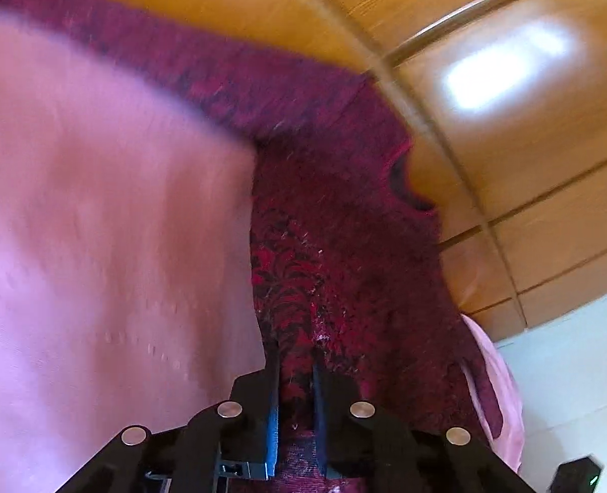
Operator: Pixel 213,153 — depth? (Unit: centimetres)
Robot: Looks like 21.7 centimetres.
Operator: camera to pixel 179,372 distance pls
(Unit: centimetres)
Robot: That's 12.3 centimetres.
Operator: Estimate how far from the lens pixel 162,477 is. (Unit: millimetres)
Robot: About 56 millimetres from the camera.
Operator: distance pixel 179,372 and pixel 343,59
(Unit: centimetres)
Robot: Just about 39.4 centimetres.
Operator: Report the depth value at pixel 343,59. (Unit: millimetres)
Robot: Its depth is about 352 millimetres.
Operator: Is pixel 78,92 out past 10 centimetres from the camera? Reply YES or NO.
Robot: YES
